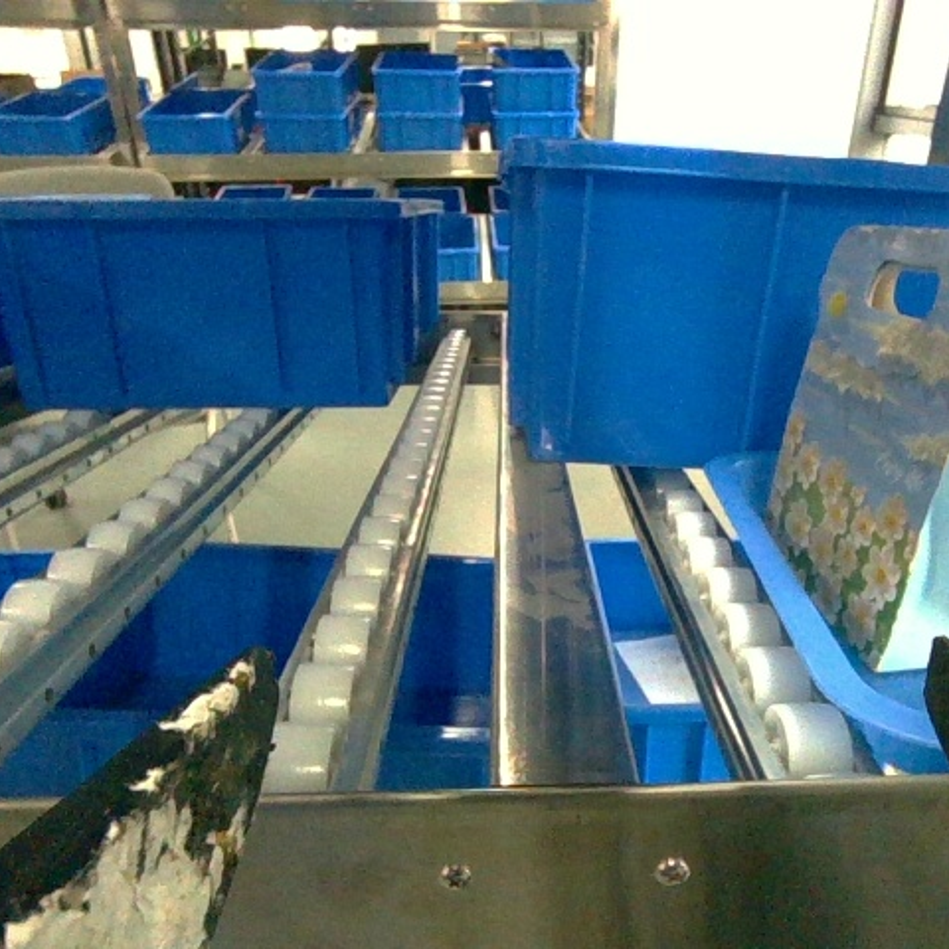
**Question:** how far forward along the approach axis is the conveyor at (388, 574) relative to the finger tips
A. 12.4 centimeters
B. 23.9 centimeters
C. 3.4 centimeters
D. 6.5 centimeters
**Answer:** B

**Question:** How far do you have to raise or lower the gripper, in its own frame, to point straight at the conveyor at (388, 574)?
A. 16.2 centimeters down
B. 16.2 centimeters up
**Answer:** A

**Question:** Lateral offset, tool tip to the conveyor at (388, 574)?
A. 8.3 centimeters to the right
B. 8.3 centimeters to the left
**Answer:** B

